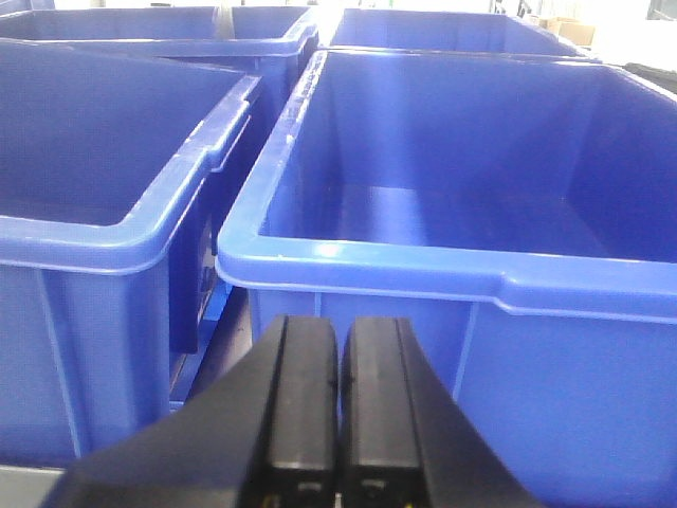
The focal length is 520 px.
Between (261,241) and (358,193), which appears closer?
(261,241)

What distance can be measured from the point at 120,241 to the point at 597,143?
557mm

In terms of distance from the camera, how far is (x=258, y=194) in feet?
0.847

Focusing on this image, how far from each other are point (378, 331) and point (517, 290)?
11.7 centimetres

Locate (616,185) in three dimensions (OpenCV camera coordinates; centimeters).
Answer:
(30.0, -4.8, 55.2)

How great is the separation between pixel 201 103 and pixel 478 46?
2.139ft

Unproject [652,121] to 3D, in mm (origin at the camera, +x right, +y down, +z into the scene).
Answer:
(304, -104, 498)

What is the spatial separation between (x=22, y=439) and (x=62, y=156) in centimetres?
34.3

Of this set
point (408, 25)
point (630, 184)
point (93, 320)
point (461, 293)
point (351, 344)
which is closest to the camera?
point (351, 344)

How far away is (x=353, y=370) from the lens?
0.303ft

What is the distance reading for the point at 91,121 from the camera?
0.533 m

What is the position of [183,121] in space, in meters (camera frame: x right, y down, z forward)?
(-0.147, -0.111, 0.530)

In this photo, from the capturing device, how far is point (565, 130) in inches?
24.91

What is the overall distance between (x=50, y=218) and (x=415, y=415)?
0.561 meters

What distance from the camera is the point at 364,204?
64.2cm

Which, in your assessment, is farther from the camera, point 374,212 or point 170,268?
point 374,212

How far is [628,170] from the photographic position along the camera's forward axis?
20.90 inches

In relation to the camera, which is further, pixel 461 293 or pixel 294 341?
pixel 461 293

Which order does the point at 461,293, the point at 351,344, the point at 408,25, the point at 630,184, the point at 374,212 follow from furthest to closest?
the point at 408,25 > the point at 374,212 > the point at 630,184 > the point at 461,293 > the point at 351,344

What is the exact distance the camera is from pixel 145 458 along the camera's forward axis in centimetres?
6.2

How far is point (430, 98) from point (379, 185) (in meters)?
0.125

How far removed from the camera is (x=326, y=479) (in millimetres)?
74

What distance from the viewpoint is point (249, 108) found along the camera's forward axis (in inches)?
16.53
